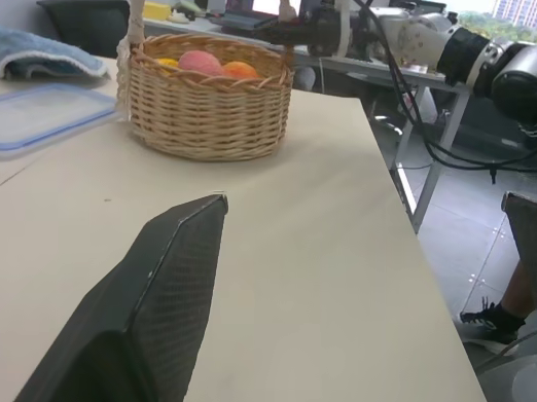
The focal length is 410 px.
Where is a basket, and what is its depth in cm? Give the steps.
Location: (190, 114)
Endpoints: (126, 36), (292, 58)
Span in the image = √((292 - 126)² + (58 - 36)²) = 167 px
Physical span ≈ 19.1 cm
Distance from the camera = focal length · physical span / span in the image = 410 · 19.1 / 167 = 46.9 cm
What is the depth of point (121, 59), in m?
0.454
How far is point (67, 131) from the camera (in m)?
0.479
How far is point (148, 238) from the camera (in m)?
0.072
